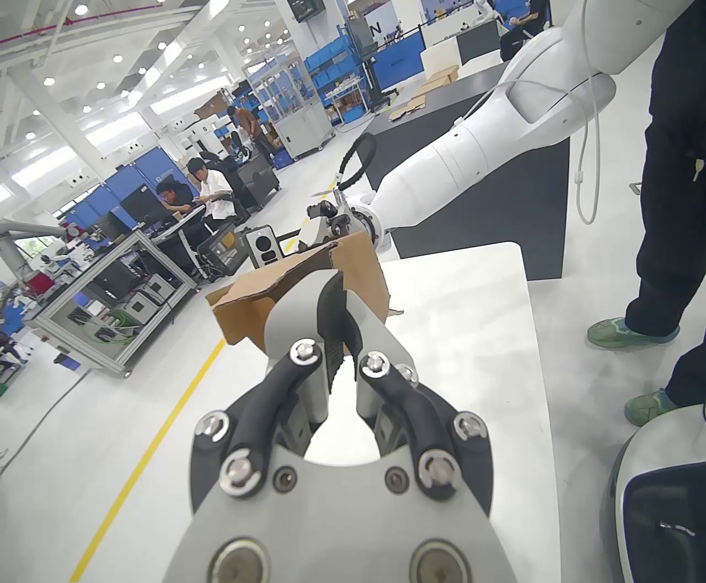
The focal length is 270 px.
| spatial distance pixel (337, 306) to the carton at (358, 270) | 0.3 feet |
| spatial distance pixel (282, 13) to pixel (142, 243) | 16.3 feet |
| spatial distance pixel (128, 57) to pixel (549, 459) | 26.2 feet |
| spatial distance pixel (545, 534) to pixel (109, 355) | 10.5 feet |
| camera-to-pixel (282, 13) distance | 14.4 feet |
